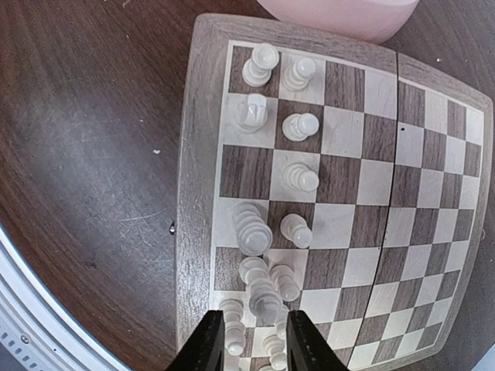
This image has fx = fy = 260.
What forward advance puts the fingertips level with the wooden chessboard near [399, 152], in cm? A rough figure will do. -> About 10 cm
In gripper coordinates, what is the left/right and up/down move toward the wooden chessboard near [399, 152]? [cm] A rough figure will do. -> Right by 10 cm; up by 4 cm
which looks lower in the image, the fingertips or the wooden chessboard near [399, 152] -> The fingertips
